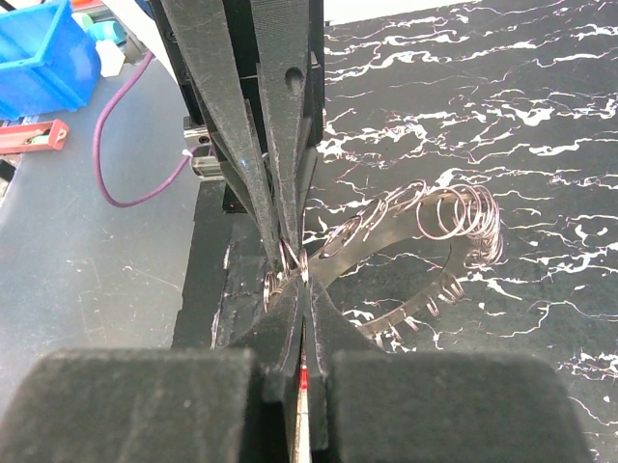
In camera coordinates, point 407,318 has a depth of 40 cm.
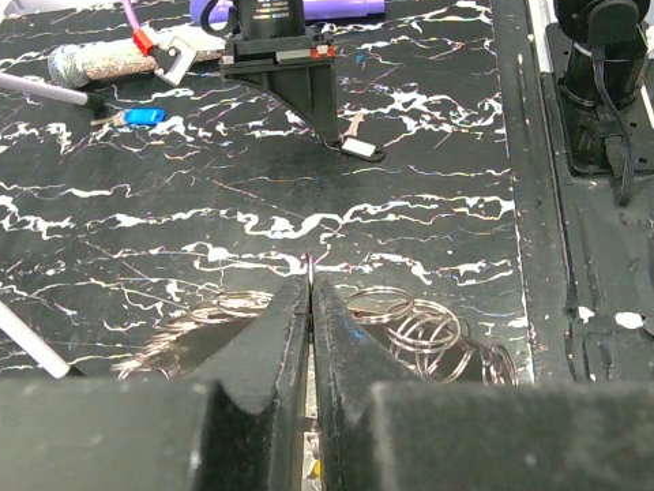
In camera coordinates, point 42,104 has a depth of 64 cm.
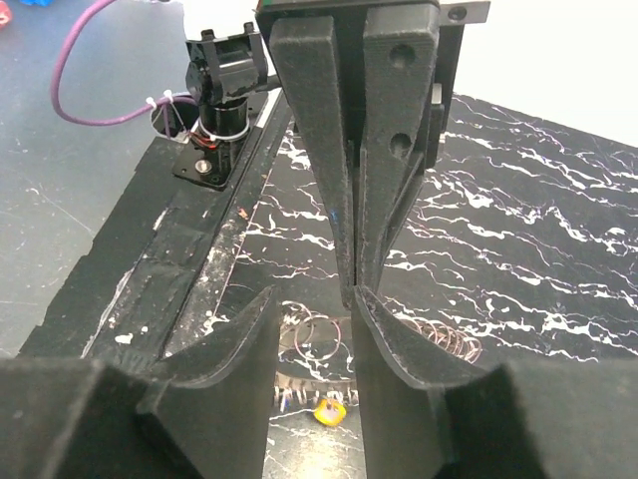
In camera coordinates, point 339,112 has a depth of 14 cm.
